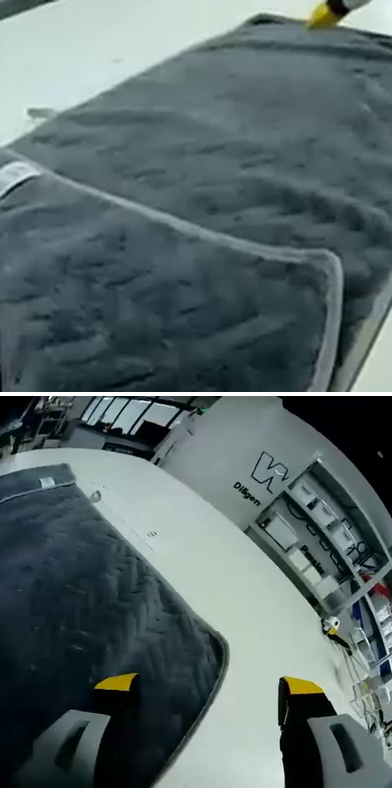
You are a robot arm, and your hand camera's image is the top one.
point (x=243, y=96) compared to the small white label near (x=11, y=180), nearer:
The small white label near (x=11, y=180)
camera depth of point (x=217, y=136):
33.0 centimetres
real distance point (x=82, y=102) to the small white label near (x=11, y=180):
15.0 centimetres
depth of point (x=60, y=299):
21.1 centimetres
depth at point (x=82, y=102):
42.3 centimetres
distance from point (x=333, y=156) to point (x=118, y=315):
18.3 centimetres
farther from viewpoint point (x=301, y=6) vs point (x=333, y=156):
Point (x=301, y=6)
line length point (x=243, y=96) to point (x=217, y=136):
7.5 centimetres
